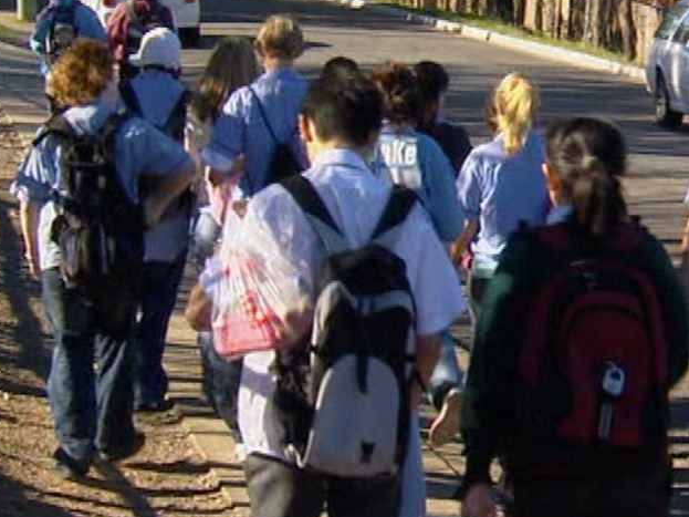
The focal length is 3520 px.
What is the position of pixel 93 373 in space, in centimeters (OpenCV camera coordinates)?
(-100, 46, 1401)

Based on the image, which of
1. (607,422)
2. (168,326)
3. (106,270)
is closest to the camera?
(607,422)

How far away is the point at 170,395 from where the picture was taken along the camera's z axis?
16.8 metres

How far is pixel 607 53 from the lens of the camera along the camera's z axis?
202 feet

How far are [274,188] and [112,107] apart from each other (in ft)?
16.2

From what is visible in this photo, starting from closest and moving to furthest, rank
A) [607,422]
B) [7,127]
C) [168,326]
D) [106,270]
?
[607,422]
[106,270]
[168,326]
[7,127]

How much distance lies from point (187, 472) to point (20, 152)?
17537 mm

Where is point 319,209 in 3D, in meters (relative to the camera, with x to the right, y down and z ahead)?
(-0.06, -0.12, 8.71)

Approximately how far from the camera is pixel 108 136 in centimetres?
1339

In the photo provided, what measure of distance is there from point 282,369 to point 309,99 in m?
0.79

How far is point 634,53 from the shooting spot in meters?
61.9

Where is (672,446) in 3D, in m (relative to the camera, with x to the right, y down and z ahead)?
(1.52, 0.87, 16.28)

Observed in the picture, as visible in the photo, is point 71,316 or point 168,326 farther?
point 168,326

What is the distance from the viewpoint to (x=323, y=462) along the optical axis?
8498mm

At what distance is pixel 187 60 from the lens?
51.8m

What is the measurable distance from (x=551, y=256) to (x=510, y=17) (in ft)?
234

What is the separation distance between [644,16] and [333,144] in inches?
2136

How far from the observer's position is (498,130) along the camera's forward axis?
15.1 m

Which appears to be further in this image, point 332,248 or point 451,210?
point 451,210

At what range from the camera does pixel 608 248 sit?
27.7ft

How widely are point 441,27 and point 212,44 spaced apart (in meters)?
15.6

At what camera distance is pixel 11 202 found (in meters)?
26.9

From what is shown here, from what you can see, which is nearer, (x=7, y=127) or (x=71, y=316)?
(x=71, y=316)
